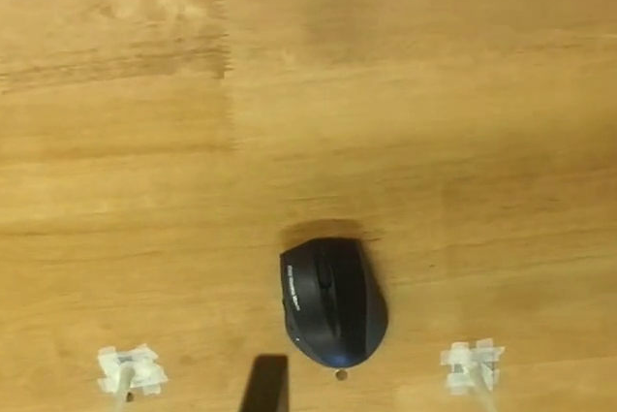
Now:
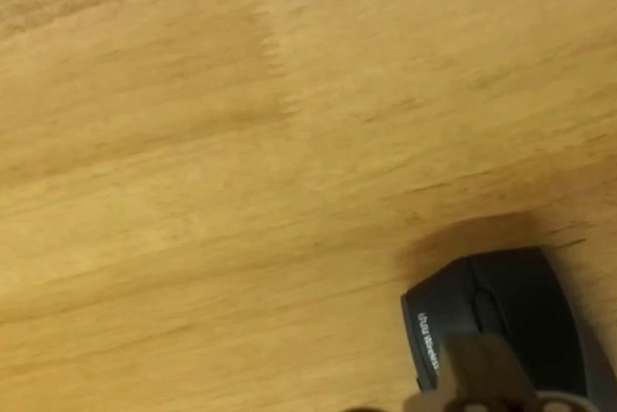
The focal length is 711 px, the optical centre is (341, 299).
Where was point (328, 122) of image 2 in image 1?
[256, 157]
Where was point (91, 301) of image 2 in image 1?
[104, 229]
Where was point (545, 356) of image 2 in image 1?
[348, 296]
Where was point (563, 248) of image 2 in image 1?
[369, 241]
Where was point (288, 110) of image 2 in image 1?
[235, 147]
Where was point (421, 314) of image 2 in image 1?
[289, 265]
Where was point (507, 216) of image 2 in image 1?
[342, 220]
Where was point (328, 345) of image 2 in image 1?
[236, 274]
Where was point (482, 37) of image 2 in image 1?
[341, 130]
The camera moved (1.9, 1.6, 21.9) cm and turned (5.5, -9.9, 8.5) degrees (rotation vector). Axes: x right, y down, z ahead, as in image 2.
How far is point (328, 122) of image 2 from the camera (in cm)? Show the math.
In image 1: (256, 157)
Lens distortion: small
With the camera's turn undone = (256, 157) rotated by (-5.5, 9.9, -8.5) degrees = (365, 232)
Shift in y = 232 − 122 = 110 px
Pixels from centre = 232 − 299 = -67 px
Depth = (focal length × move down − pixels from centre × move ahead) ÷ shift = (711 × 1.6 − (-67) × 21.9) ÷ 110 = (1137.6 − (-1467.3)) ÷ 110 = 2604.9 ÷ 110 = 23.7 cm
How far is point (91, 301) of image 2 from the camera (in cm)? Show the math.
In image 1: (104, 229)
Lens distortion: small
With the camera's turn undone = (104, 229) rotated by (-5.5, 9.9, -8.5) degrees = (232, 324)
Shift in x = 232 − 91 = 141 px
Pixels from centre = 232 − 341 = -109 px
Depth = (focal length × move right − pixels from centre × move ahead) ÷ shift = (711 × 1.9 − (-109) × 21.9) ÷ 141 = (1350.9 − (-2387.1)) ÷ 141 = 3738 ÷ 141 = 26.5 cm
